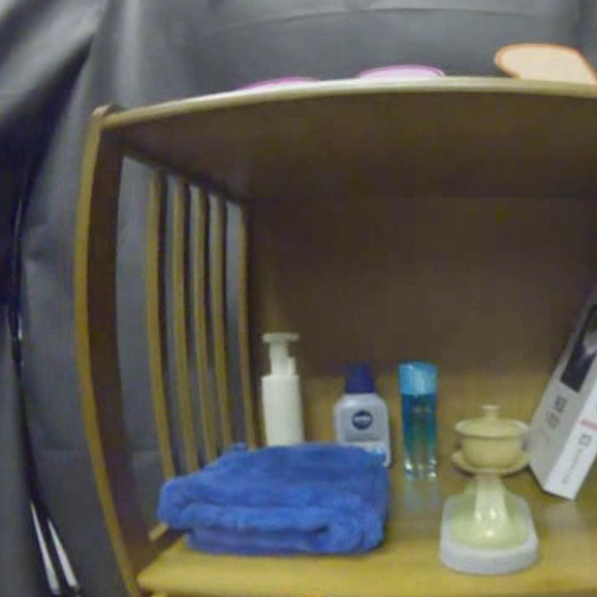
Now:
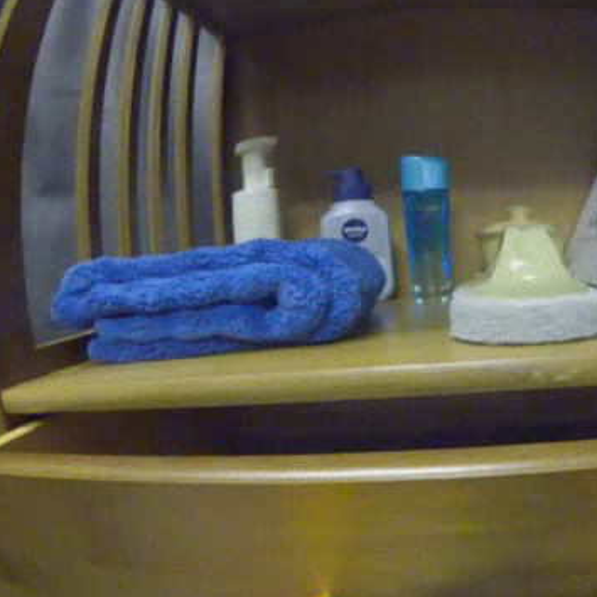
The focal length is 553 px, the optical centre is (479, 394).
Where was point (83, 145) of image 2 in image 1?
[156, 372]
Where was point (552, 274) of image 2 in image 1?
[505, 530]
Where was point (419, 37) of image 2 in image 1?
[418, 228]
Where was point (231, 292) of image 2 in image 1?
[298, 526]
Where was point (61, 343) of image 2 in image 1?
[165, 531]
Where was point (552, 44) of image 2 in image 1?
[531, 239]
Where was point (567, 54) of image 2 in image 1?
[543, 249]
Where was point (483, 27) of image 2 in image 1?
[473, 220]
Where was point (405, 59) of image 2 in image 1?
[405, 250]
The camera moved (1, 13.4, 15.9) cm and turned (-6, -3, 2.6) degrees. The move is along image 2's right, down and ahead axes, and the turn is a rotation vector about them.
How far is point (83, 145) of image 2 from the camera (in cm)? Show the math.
Same point in image 1: (156, 372)
Lens distortion: too large to triangulate
Depth by eye ≈ 25.4 cm
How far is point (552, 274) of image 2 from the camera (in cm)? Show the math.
Same point in image 1: (505, 530)
Lens distortion: too large to triangulate
Depth by eye ≈ 24.6 cm
